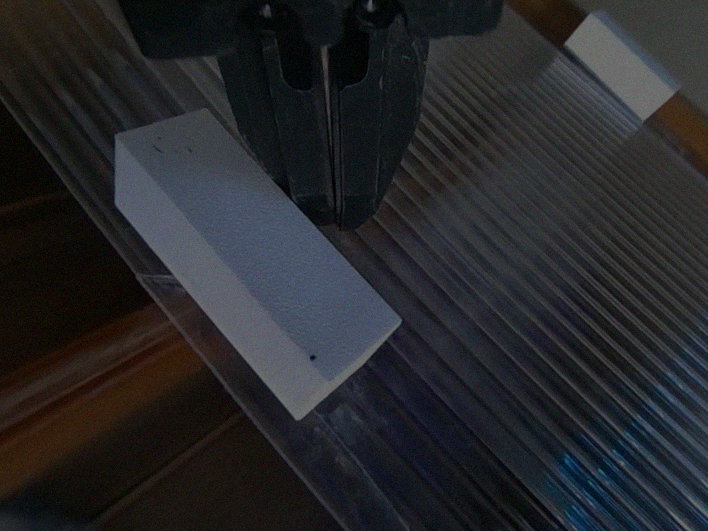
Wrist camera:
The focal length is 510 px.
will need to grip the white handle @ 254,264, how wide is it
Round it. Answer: About 1 inch
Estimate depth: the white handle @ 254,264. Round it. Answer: About 3 inches
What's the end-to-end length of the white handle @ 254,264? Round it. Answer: About 2 inches
